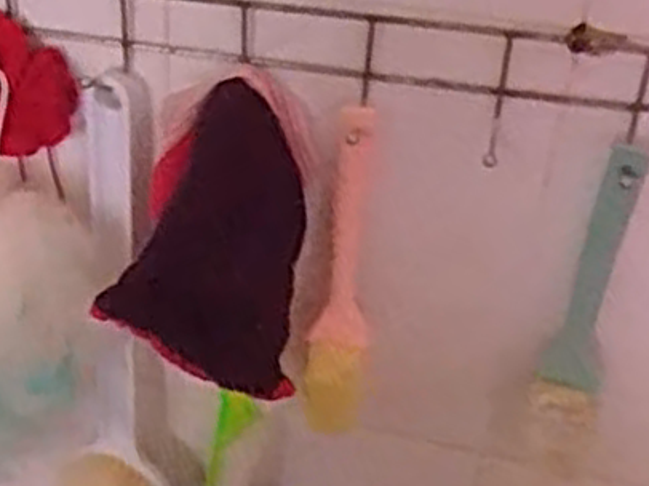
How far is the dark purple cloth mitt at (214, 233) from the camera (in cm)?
58.8
